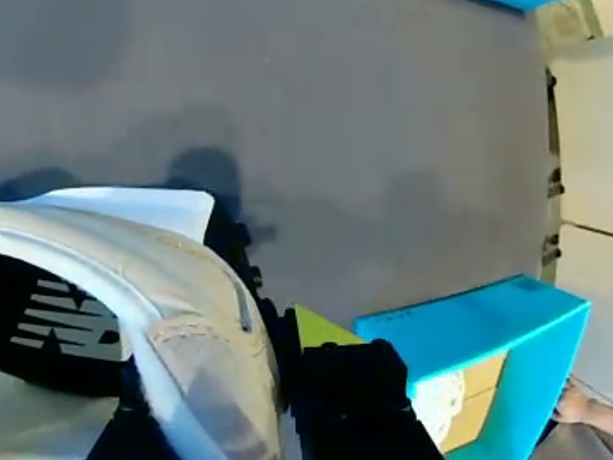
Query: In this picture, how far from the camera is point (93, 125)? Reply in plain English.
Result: 29.5 cm or so.
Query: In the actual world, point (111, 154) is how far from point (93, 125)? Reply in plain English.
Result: My estimate is 3.6 cm.
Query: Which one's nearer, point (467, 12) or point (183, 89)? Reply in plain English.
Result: The nearer one is point (183, 89).
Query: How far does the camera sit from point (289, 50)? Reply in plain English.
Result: 32.9 cm from the camera.
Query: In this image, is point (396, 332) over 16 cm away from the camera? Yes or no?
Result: Yes
